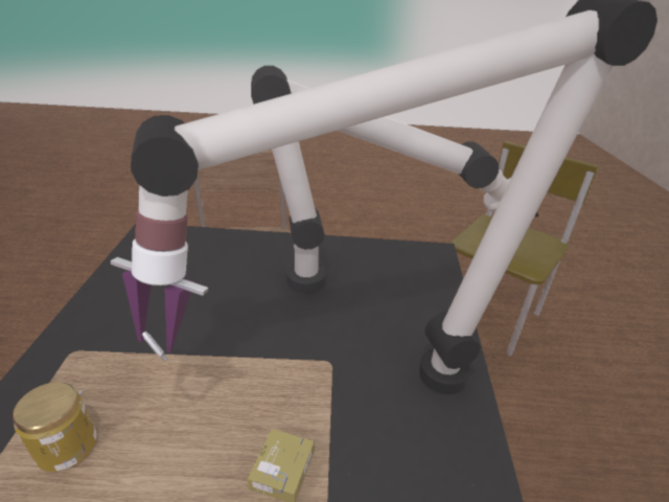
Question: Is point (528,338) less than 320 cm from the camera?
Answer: Yep

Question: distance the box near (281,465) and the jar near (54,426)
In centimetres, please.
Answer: 32.5 cm

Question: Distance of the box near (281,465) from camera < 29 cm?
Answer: Nope

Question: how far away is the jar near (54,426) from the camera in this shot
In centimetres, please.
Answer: 63.3 cm

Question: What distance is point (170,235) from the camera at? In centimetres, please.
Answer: 53.1 cm

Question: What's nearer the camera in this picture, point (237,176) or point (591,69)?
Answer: Point (591,69)

